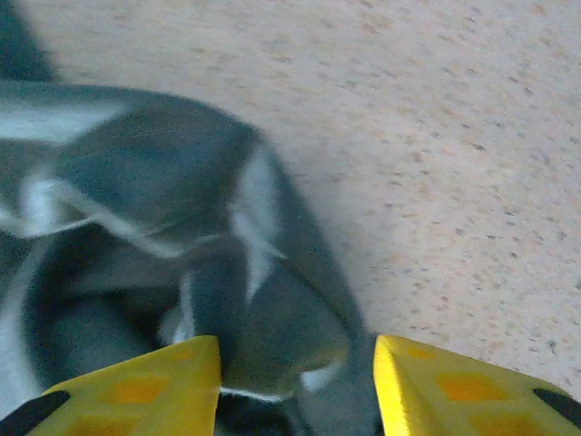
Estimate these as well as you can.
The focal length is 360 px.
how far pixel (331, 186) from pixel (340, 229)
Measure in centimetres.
approximately 2 cm
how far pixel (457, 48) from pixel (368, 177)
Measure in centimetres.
approximately 7 cm
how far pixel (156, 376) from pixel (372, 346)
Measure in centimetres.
approximately 12 cm
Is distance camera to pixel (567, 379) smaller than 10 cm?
nope
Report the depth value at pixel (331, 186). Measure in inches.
approximately 6 in
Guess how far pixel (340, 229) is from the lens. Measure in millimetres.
approximately 167 mm
